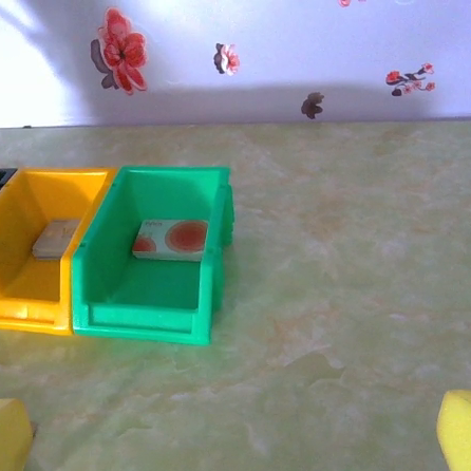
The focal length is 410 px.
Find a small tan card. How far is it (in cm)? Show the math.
Location: (54, 239)
Edges: (41, 259), (68, 219)
Size in pixels = sqrt((68 - 41)^2 + (259 - 219)^2) = 48 px
Physical size: about 5.8 cm
Distance from the camera = focal length * physical size / size in pixels = 410 * 5.8 / 48 = 49.5 cm
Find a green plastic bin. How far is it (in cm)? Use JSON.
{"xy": [148, 318], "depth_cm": 34.6}
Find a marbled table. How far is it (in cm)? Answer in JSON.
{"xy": [360, 265], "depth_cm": 42.1}
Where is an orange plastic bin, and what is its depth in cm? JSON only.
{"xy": [1, 305], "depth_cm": 36.6}
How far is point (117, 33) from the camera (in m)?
0.588
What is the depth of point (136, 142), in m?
0.640
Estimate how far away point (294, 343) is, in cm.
36.4
